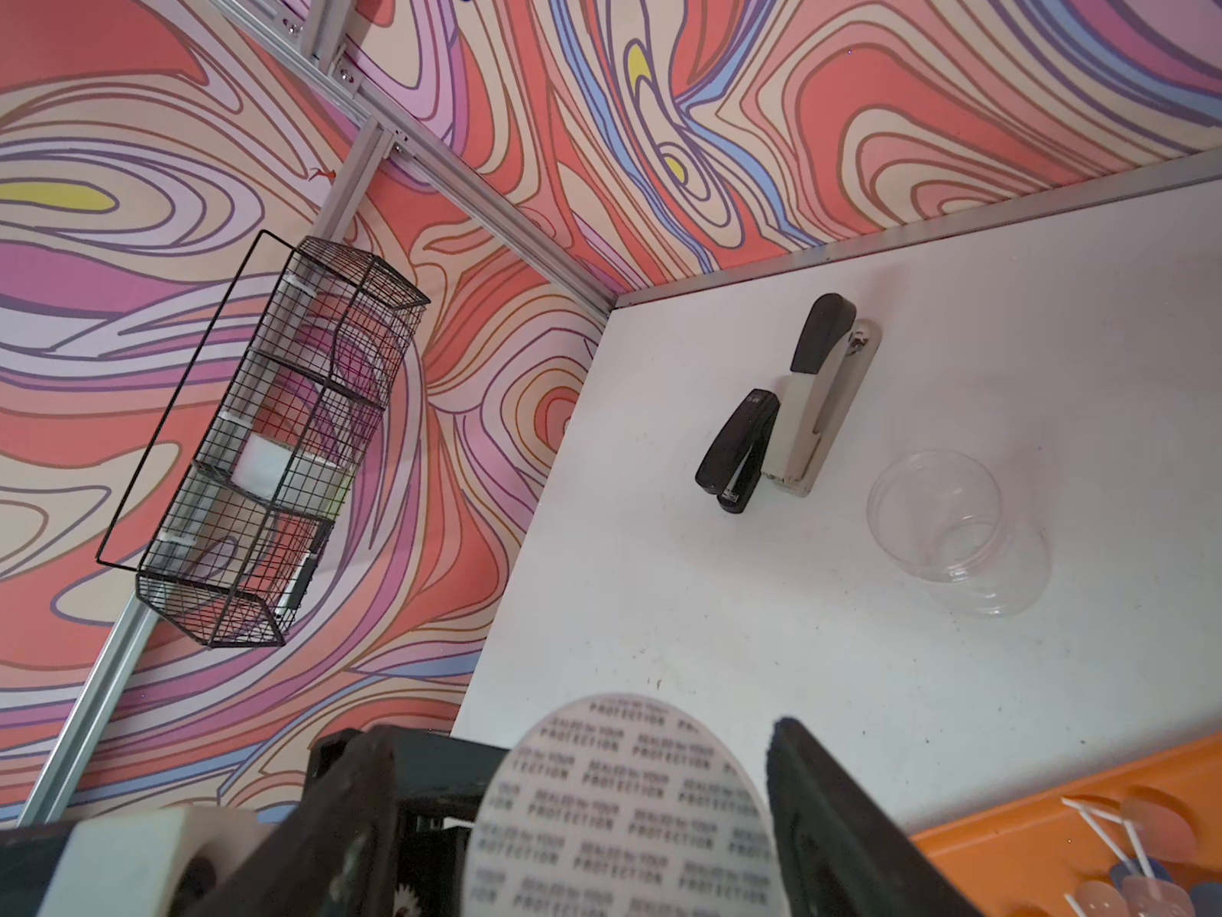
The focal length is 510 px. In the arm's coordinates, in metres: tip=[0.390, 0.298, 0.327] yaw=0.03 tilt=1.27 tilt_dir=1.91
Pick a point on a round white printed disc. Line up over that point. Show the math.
Round white printed disc: pixel (624, 823)
Where the gripper would land: (590, 750)
Offset right in the picture ≈ 0.008 m
Offset up in the picture ≈ -0.011 m
Picture right, in the arm's axes = (cos(yaw), sin(yaw)) = (cos(0.03), sin(0.03)) = (1.000, 0.030)
Picture up, in the arm's axes = (-sin(yaw), cos(yaw)) = (-0.030, 1.000)
Move = offset right × picture right + offset up × picture up = 0.008 × (1.000, 0.030) + (-0.011) × (-0.030, 1.000) = (0.008, -0.011) m
Goal = tip + move = (0.390, 0.298) + (0.008, -0.011) = (0.398, 0.287) m
Distance to move = √(0.008² + (-0.011)²) = 0.014 m
Lined up before the move (within 0.02 m)? 0.014 < 0.02, so yes
